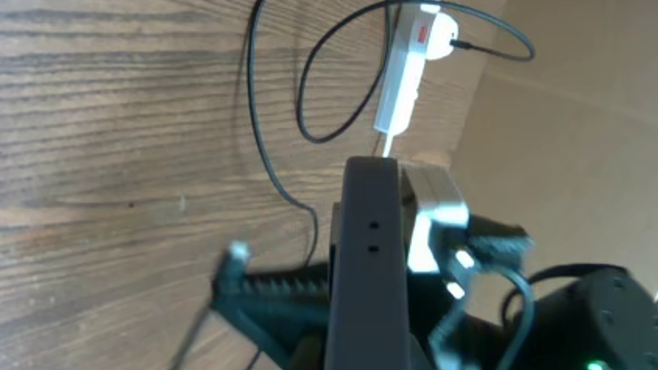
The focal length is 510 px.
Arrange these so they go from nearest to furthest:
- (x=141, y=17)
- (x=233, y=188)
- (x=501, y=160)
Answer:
(x=141, y=17), (x=233, y=188), (x=501, y=160)

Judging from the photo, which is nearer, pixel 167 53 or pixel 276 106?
pixel 167 53

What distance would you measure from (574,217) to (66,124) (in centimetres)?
88.3

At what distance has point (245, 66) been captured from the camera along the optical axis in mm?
384

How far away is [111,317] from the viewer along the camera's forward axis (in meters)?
0.360

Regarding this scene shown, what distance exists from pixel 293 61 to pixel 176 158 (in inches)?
5.46

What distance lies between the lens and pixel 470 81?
921mm

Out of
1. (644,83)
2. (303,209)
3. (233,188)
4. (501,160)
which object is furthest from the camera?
(501,160)

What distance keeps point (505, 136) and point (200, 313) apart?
717 millimetres

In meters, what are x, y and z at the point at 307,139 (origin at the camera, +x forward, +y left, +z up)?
(0.501, 0.021, 0.045)

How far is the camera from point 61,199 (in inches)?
11.45

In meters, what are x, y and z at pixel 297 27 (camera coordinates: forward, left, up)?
(0.421, 0.026, 0.131)

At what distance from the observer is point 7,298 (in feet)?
0.933

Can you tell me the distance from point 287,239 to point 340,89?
167 mm

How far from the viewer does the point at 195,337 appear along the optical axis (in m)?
0.461

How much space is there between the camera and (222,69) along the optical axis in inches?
14.27

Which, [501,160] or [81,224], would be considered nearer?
[81,224]

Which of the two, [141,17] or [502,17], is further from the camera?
[502,17]

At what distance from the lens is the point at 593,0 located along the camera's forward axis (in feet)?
2.855

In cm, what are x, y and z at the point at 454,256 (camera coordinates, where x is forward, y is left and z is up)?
(22.9, -5.7, -3.3)

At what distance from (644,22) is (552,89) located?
178 millimetres

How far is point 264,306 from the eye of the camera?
24.8 centimetres

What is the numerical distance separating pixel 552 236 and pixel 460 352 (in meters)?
0.762
